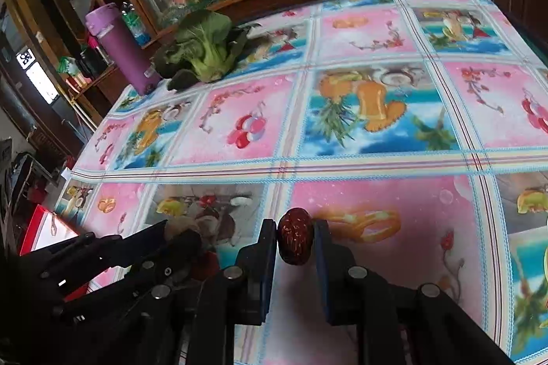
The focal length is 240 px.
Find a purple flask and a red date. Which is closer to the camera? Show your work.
Purple flask: at (139, 75), depth ≈ 38.4 cm
Red date: at (296, 234), depth ≈ 11.8 cm
Compare the depths: 11.8 < 38.4
Closer to the camera: red date
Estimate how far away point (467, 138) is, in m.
0.149
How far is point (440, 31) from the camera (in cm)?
24.4
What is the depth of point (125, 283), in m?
0.087
